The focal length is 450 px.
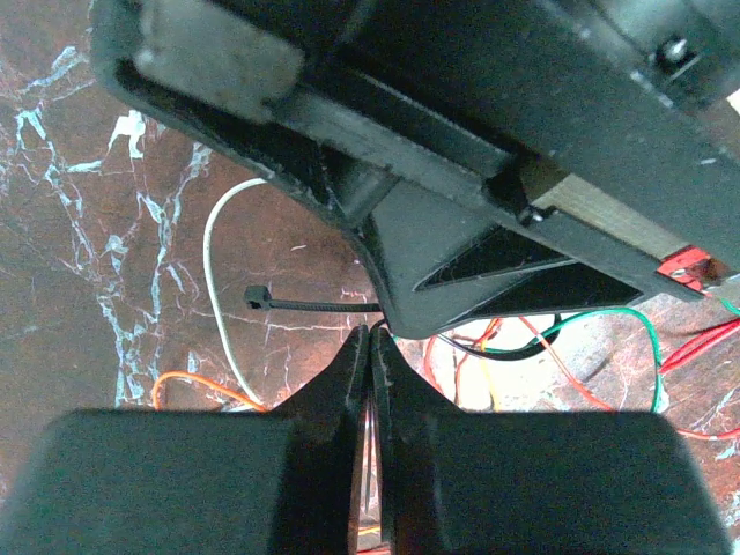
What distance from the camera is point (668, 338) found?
18.3 cm

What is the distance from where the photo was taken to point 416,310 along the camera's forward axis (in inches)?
4.96

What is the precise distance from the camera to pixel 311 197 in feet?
0.215

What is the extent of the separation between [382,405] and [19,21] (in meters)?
0.180

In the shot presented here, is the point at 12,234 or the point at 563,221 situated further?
the point at 12,234

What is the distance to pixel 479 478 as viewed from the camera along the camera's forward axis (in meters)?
0.031

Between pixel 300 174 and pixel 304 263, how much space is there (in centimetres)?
11.7

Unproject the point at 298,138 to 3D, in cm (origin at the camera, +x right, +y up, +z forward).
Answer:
(-1.0, 2.0, 6.4)

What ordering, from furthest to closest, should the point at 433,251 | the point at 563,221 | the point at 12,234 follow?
the point at 12,234, the point at 433,251, the point at 563,221

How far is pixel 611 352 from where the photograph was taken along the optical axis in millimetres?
186

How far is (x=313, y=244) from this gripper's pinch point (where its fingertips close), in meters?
0.044

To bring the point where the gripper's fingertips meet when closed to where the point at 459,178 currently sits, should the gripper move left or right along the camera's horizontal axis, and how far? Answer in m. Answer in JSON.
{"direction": "right", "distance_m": 0.018}

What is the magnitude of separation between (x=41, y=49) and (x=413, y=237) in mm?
156

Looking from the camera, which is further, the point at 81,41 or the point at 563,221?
the point at 81,41

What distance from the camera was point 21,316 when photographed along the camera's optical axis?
192mm

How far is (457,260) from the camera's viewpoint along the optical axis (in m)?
0.104

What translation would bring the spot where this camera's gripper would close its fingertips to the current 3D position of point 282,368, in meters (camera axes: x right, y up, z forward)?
(-0.032, -0.021, 0.046)

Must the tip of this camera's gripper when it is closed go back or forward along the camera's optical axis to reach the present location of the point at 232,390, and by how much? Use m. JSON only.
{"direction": "forward", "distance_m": 0.051}

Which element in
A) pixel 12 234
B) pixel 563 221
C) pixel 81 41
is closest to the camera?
pixel 563 221

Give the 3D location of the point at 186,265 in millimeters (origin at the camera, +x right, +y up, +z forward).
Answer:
(-74, 6, 182)

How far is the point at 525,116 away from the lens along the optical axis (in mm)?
39

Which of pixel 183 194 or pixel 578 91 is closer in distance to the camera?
pixel 578 91

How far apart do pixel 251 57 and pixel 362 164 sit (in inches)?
1.37

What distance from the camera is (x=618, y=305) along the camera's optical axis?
9.3 centimetres

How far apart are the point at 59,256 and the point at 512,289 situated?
6.95 inches

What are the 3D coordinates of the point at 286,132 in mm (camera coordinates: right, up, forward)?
(-12, 20, 62)

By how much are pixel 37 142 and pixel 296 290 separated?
0.111 meters
